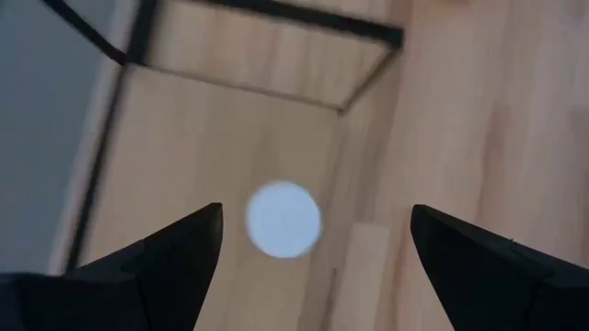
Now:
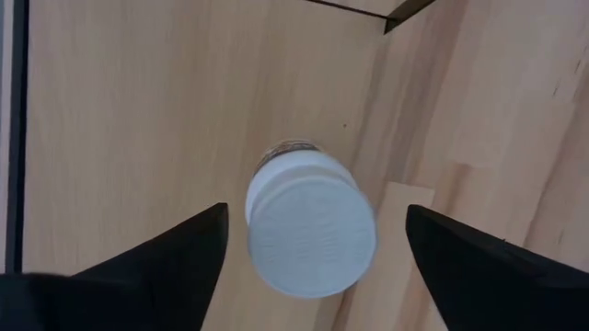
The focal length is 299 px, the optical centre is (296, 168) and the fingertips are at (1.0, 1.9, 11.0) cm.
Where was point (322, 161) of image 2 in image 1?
[301, 192]
